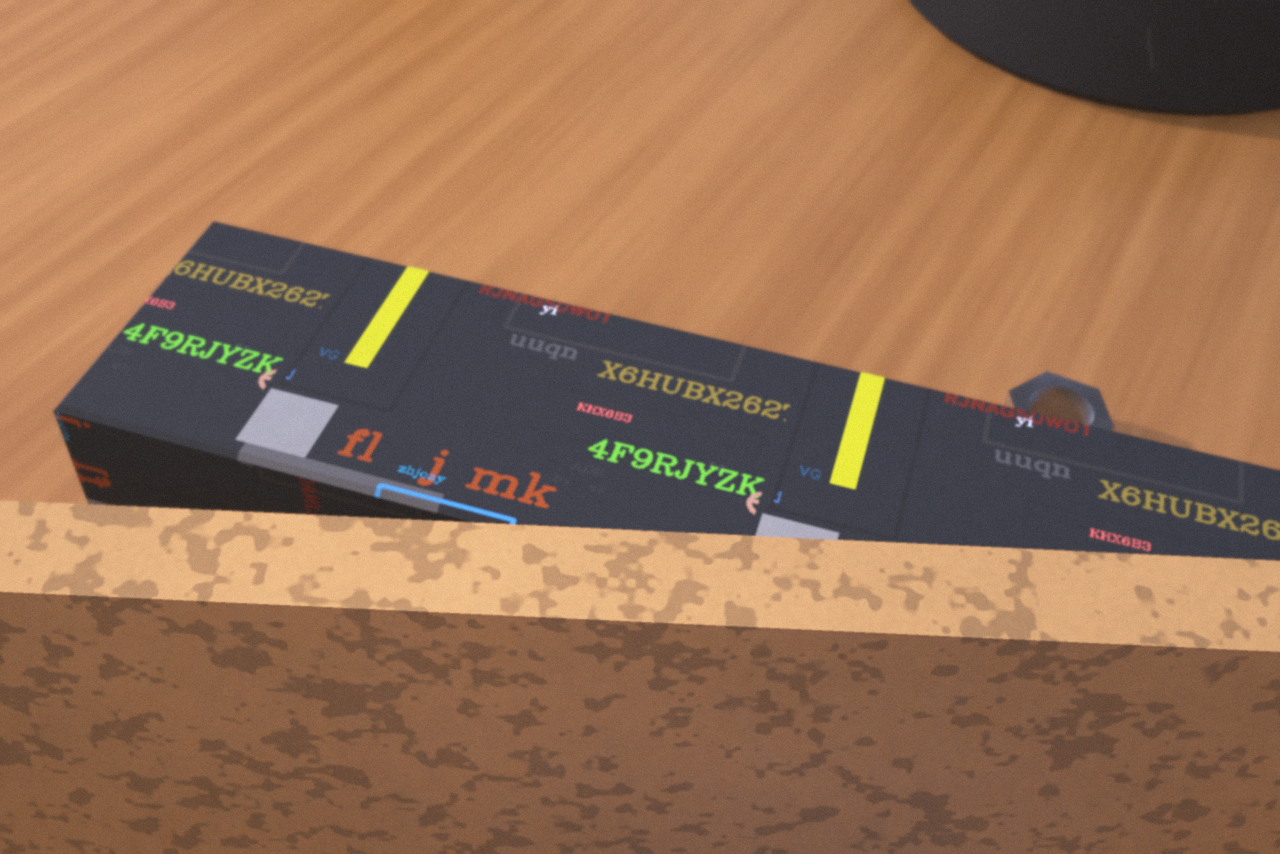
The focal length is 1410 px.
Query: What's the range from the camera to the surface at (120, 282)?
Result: Roughly 265mm.
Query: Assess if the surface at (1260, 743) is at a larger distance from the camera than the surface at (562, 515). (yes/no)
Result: No.
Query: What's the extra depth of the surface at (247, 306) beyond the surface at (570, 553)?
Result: Roughly 77mm.
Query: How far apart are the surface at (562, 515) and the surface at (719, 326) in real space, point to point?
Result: Roughly 91mm.
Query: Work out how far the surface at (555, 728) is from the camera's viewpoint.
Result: Roughly 136mm.
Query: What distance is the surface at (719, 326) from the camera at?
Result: Roughly 263mm.
